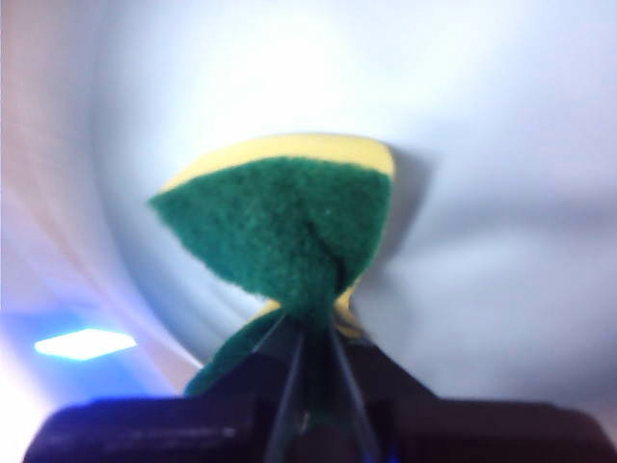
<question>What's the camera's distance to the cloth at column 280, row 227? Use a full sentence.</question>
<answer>Measured from the camera, the cloth at column 280, row 227 is 13.3 cm away.</answer>
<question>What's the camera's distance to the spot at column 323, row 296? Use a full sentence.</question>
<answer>Measured from the camera, the spot at column 323, row 296 is 12.8 cm away.</answer>
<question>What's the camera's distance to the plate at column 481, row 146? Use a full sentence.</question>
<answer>Measured from the camera, the plate at column 481, row 146 is 16.0 cm away.</answer>
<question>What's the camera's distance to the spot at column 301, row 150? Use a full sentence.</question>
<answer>Measured from the camera, the spot at column 301, row 150 is 16.7 cm away.</answer>
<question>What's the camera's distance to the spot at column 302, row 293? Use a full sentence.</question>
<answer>Measured from the camera, the spot at column 302, row 293 is 12.6 cm away.</answer>
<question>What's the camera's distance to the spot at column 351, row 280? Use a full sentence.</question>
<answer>Measured from the camera, the spot at column 351, row 280 is 14.1 cm away.</answer>
